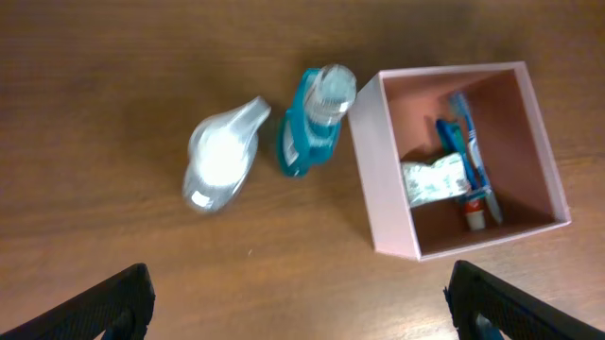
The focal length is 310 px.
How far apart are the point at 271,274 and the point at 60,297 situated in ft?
0.690

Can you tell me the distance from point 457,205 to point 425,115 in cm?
12.8

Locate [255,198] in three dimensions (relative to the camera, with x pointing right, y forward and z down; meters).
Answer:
(-0.055, 0.357, 0.033)

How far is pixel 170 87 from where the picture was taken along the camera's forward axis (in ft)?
1.178

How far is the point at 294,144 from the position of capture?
26.9 cm

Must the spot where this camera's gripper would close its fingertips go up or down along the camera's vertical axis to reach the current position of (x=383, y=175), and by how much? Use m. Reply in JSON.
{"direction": "up", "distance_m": 0.029}

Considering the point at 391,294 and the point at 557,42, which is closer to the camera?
the point at 391,294

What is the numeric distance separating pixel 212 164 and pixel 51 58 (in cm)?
29.5

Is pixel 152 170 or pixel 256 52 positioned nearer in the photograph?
pixel 152 170

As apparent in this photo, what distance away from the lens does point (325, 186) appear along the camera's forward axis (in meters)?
0.377

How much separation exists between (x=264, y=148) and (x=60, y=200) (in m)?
0.220

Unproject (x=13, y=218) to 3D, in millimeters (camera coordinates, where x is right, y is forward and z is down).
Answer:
(-289, 304, 48)

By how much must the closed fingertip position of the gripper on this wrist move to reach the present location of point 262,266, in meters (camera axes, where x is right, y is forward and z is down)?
(-0.045, 0.250, 0.075)

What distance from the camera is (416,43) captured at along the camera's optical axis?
1.452ft

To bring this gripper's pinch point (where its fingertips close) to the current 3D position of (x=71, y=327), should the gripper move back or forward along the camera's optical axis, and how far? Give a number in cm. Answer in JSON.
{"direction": "back", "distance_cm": 3.2}

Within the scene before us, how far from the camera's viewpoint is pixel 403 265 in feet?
1.248

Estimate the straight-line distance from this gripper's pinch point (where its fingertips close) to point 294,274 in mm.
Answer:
270

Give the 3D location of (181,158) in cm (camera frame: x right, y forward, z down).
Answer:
(-13.9, 34.8, -1.4)

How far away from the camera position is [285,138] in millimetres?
312

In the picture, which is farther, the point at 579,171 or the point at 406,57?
the point at 579,171

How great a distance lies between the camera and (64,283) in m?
0.303

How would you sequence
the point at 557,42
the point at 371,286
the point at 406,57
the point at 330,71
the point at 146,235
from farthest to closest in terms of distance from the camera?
the point at 557,42
the point at 406,57
the point at 371,286
the point at 146,235
the point at 330,71

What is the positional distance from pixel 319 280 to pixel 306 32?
1.043ft

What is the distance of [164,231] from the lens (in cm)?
33.1

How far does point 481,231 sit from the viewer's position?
37.0cm

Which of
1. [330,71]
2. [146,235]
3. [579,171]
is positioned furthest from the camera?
[579,171]

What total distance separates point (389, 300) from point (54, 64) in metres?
0.471
